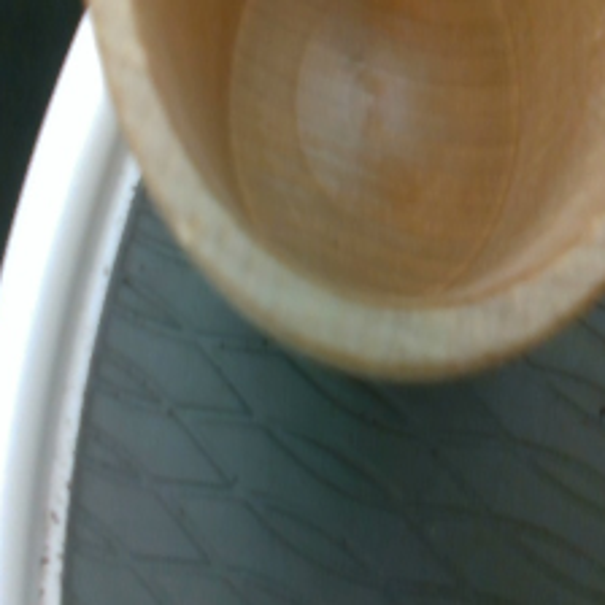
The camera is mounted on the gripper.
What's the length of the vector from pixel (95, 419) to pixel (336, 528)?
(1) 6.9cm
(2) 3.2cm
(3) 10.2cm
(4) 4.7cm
4
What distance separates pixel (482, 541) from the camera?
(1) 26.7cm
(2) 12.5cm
2
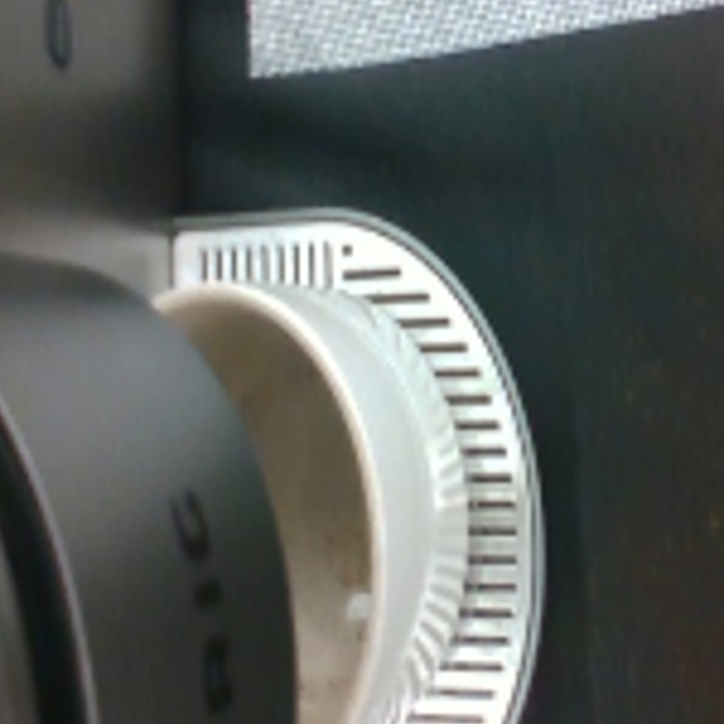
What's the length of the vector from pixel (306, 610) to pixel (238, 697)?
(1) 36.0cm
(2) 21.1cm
2
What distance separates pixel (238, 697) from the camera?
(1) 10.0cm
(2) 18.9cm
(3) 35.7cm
2
